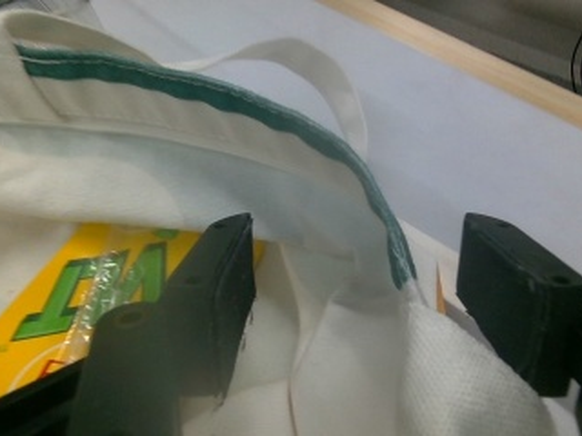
The point at (86, 304) is at a depth of 150 mm.
Looking at the point at (273, 151) and the point at (566, 29), the one further back is the point at (566, 29).
Along the camera's viewing axis, the point at (120, 79) is 134 mm out.
Between the point at (551, 217) and the point at (104, 298), the greater distance from the camera belongs to the point at (551, 217).
